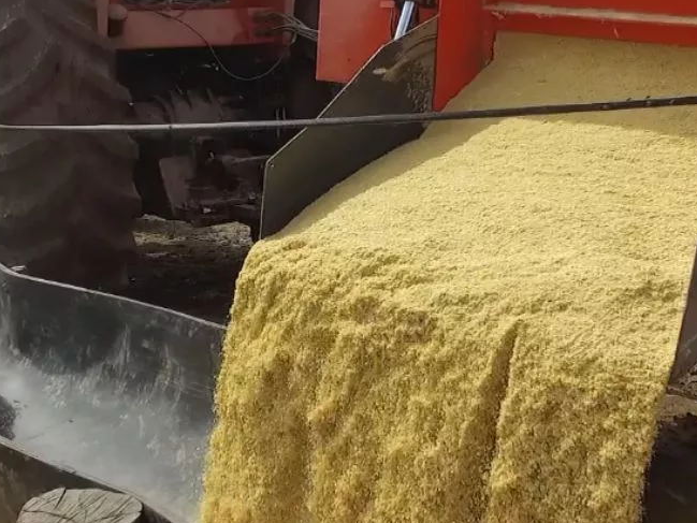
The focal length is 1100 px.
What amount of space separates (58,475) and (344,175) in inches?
46.5

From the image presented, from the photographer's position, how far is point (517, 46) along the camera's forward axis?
2.92m

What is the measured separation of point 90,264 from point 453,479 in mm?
2427

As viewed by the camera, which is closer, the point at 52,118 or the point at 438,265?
the point at 438,265

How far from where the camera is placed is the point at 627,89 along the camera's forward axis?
2.57 m

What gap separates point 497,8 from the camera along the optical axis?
9.60 feet

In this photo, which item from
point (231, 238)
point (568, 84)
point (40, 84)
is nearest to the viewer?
point (568, 84)

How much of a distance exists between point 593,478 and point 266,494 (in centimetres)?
79

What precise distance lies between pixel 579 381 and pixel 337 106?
133 centimetres

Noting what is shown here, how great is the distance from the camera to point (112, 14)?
4.10 m

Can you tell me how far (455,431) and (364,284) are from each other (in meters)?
0.40

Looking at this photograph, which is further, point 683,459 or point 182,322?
point 182,322

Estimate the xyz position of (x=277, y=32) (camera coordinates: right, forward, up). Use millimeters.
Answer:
(-299, 4603, 966)

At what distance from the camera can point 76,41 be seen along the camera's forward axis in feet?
12.8

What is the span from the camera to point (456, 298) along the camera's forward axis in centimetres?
208

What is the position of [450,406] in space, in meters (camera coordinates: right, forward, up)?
(0.18, 2.00, -0.26)

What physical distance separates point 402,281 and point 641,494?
0.64 metres

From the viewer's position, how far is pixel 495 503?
1.90 meters

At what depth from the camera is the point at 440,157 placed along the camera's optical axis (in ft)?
8.99

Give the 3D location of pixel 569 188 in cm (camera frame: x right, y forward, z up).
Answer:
(48, 239, 16)

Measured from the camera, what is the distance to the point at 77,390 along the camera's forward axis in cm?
332

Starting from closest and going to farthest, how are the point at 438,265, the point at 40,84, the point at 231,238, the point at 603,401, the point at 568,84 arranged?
the point at 603,401
the point at 438,265
the point at 568,84
the point at 40,84
the point at 231,238
